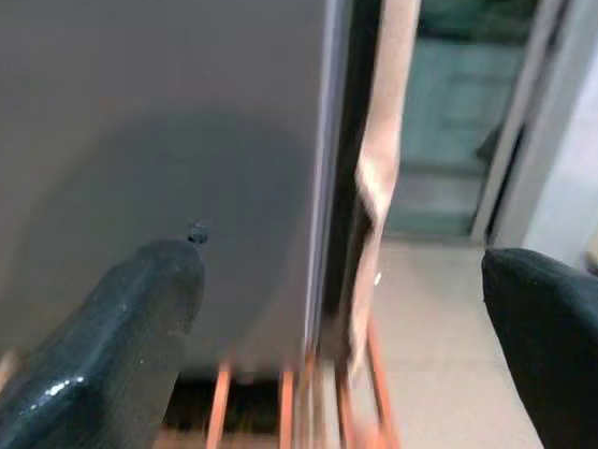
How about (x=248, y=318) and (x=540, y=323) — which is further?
(x=248, y=318)

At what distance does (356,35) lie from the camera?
19.7 centimetres

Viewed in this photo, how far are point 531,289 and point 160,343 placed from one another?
66mm

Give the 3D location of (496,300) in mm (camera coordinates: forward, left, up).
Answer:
(93, -42, -16)

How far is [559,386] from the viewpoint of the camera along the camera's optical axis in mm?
71

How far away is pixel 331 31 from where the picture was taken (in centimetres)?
19.4

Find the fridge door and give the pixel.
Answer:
(145, 119)

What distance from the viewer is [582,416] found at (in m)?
0.07

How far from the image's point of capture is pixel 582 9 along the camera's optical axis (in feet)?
3.79

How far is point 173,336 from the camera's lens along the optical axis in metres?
0.08

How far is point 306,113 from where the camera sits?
8.34 inches

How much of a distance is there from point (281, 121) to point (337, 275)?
10.3 centimetres

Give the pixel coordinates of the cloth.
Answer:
(385,119)

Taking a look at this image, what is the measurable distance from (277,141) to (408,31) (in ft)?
0.27

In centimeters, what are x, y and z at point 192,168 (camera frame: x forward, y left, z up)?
(22.6, 5.5, 2.9)

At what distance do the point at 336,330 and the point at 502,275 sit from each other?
0.21 metres

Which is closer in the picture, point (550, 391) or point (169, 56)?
point (550, 391)

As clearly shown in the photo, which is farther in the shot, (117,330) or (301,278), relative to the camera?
(301,278)

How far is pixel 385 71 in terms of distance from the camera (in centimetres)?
20.9
